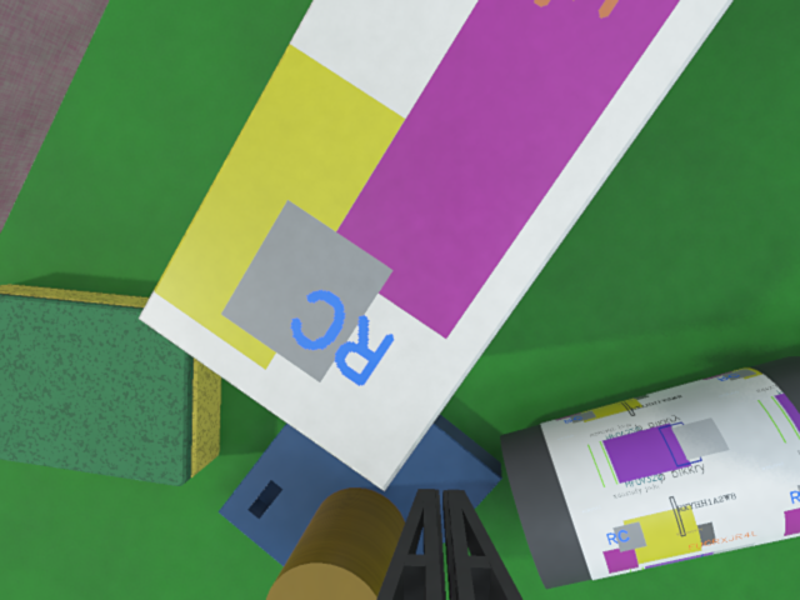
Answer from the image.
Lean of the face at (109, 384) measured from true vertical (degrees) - 90°
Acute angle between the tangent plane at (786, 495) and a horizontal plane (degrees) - 3°
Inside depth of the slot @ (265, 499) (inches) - 0.4 inches
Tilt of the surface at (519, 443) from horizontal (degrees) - 80°
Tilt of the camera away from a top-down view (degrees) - 11°
